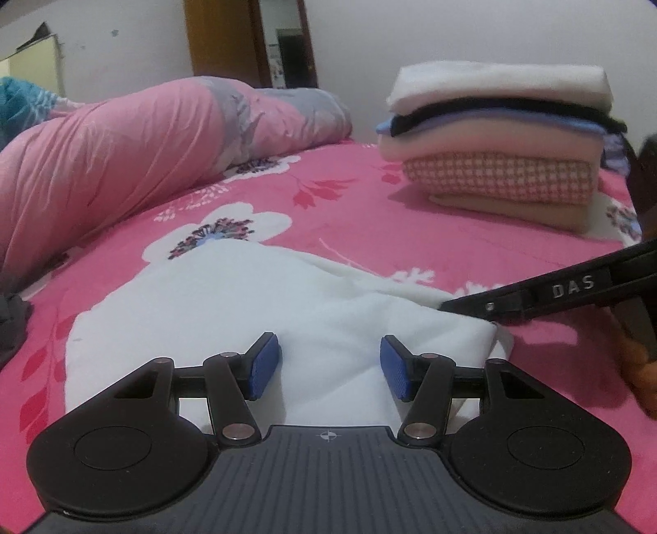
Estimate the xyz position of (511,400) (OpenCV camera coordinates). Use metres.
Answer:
(0.048, 0.034, 0.065)

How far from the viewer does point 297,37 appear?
7.704 ft

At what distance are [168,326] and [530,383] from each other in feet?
0.706

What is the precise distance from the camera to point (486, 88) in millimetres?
244

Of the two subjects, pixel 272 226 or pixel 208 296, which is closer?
pixel 208 296

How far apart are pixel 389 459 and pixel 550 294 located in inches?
4.33

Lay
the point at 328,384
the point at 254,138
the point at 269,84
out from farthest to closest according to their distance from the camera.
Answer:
1. the point at 269,84
2. the point at 254,138
3. the point at 328,384

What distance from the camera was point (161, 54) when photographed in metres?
1.619

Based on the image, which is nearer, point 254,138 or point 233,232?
point 233,232

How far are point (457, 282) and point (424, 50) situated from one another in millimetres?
1443

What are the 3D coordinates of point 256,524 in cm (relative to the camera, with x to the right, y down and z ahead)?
(-1.2, 4.2, 3.7)

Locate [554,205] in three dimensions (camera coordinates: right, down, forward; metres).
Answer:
(0.261, -0.076, 0.281)

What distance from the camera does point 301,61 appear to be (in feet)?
7.714

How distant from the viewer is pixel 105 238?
0.489m

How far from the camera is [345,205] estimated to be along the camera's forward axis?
0.443 metres

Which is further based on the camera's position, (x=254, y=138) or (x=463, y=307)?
(x=254, y=138)

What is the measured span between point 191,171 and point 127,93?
6.122 ft

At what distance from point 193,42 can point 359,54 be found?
1.189 metres

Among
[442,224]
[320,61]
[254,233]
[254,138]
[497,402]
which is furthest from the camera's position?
[320,61]

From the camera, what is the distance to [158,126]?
1.636ft

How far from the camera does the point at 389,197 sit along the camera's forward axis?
17.72 inches

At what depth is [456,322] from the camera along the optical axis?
0.153 metres

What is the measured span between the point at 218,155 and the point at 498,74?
0.611m
